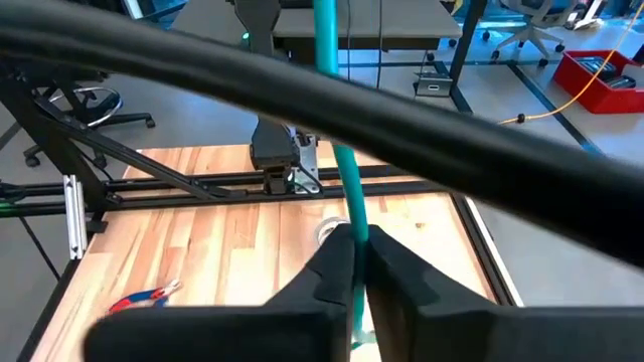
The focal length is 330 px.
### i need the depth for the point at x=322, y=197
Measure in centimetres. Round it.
69

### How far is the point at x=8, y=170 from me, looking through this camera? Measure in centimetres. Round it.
183

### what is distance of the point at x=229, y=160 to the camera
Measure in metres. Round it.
0.76

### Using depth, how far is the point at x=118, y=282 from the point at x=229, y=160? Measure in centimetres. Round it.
33

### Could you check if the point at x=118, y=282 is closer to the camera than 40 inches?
Yes.

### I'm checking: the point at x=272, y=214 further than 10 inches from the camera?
Yes.

